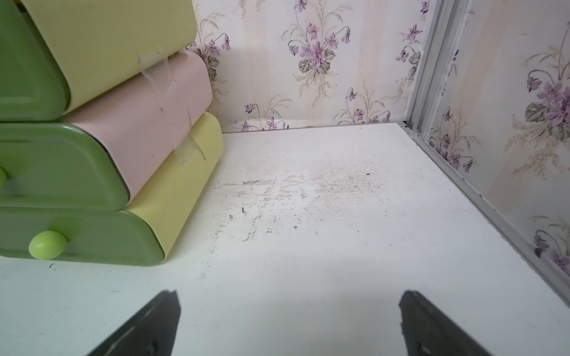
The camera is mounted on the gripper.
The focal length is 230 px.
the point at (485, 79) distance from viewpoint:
35 centimetres
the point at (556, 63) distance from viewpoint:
27 centimetres
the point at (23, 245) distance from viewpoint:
24 centimetres
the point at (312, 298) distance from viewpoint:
21 centimetres
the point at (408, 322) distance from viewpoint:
9 centimetres
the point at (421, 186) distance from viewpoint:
31 centimetres
